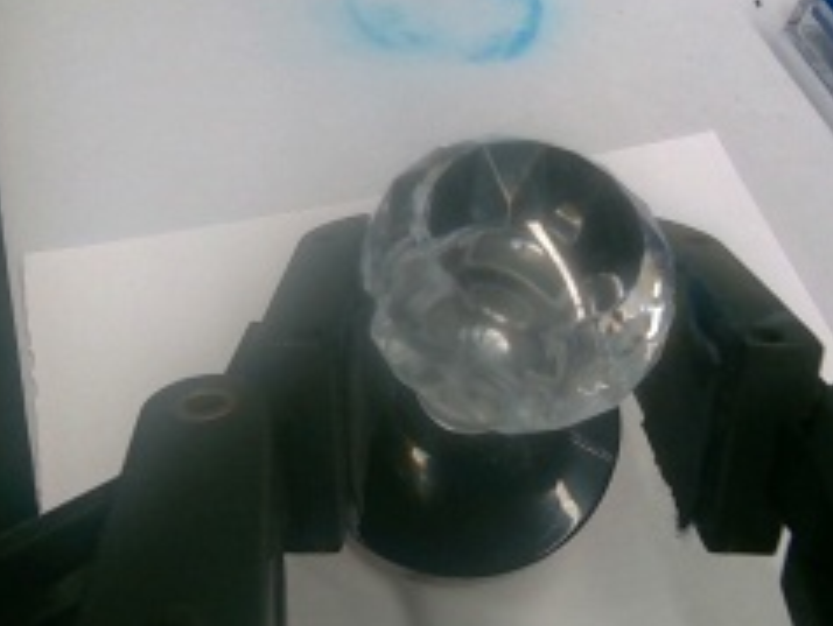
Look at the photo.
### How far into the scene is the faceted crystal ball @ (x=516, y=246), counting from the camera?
8.3 cm

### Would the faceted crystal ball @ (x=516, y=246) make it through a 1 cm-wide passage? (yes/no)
No

